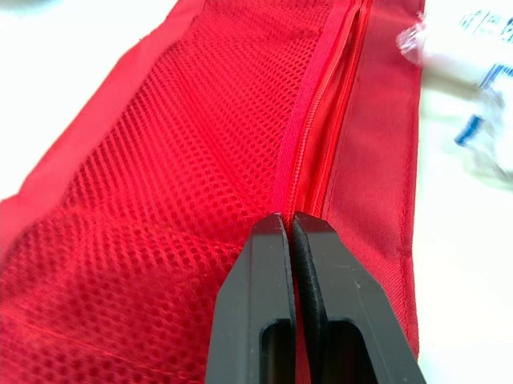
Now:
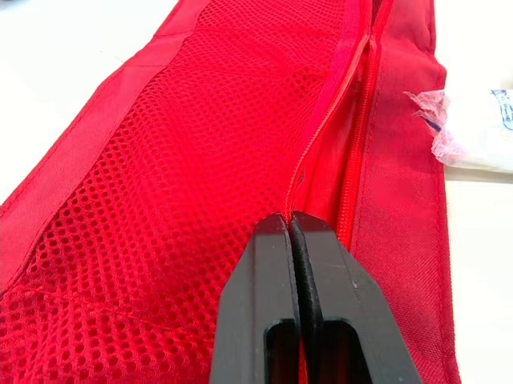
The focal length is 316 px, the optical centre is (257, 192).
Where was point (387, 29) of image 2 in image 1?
out of view
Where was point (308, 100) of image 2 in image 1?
[298, 58]
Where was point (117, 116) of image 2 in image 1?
[135, 78]
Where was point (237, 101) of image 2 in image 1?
[237, 62]
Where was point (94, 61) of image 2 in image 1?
[114, 37]
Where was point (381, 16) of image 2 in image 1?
out of view
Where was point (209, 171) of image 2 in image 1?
[212, 117]
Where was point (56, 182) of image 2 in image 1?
[87, 131]
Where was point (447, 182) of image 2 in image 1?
[418, 121]
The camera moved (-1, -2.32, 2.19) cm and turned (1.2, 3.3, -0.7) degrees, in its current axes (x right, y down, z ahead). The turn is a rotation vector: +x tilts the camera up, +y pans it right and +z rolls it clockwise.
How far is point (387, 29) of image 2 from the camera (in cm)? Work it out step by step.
In image 1: out of view, so can't triangulate
Estimated depth ≈ 16.6 cm
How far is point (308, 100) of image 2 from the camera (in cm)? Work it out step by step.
In image 1: (298, 58)
Lens distortion: small
With the camera's turn undone = (298, 58) rotated by (-1.2, -3.3, 0.7) degrees = (281, 67)
Parallax in y = 67 - 100 = -33 px
Pixels from centre = 67 - 192 = -125 px
Depth = (focal length * move down - pixels from centre * move ahead) / parallax = (316 * (-2.32) - (-125) * 2.19) / (-33) = (-733.12 - (-273.75)) / (-33) = -459.37 / (-33) = 13.9 cm
